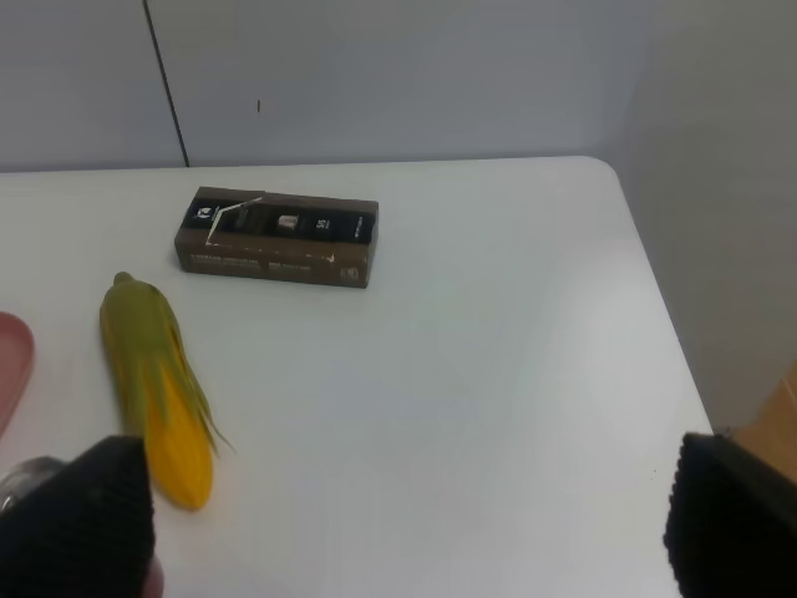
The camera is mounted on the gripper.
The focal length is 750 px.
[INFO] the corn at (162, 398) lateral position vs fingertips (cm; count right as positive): -15.0
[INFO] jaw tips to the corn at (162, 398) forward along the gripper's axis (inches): 12.4
